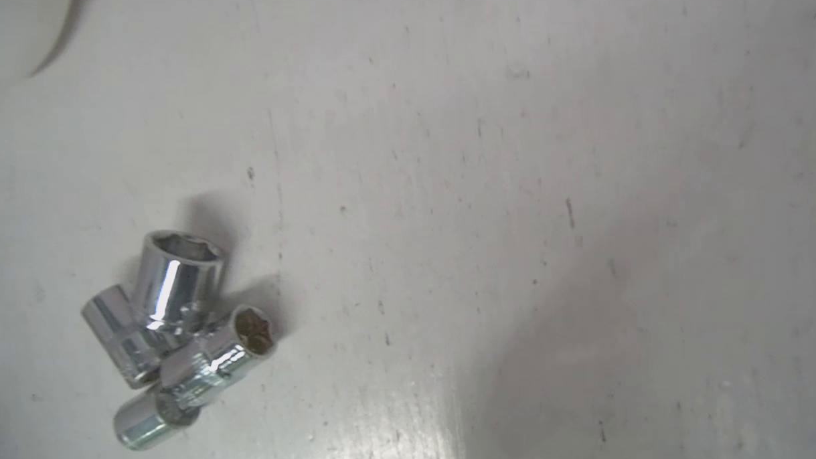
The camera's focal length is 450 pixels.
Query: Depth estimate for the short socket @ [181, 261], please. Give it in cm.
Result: Roughly 11.1 centimeters
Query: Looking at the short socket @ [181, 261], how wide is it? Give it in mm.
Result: Roughly 20 millimeters
